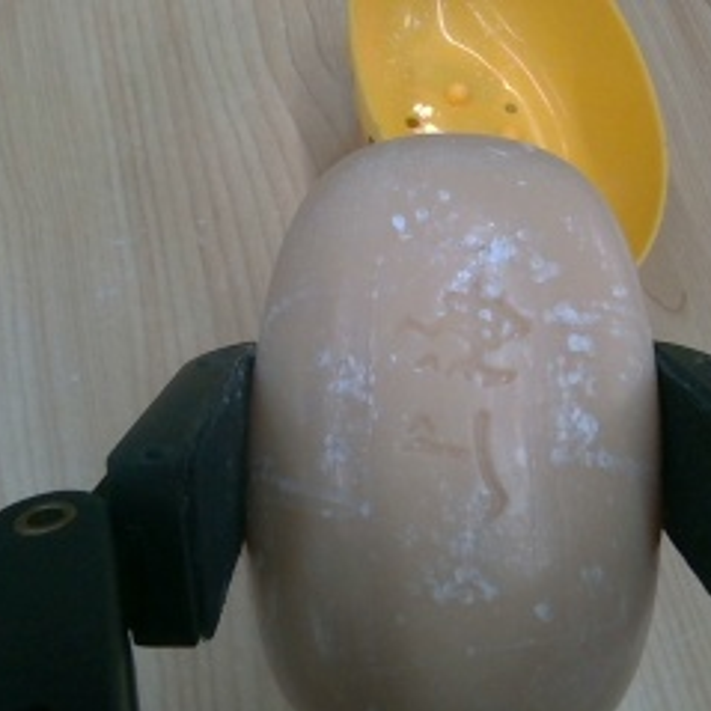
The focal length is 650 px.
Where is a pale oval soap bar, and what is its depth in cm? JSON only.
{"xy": [453, 528], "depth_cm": 6.7}
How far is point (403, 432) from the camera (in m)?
0.07
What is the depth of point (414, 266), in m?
0.07
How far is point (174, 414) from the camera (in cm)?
7.3
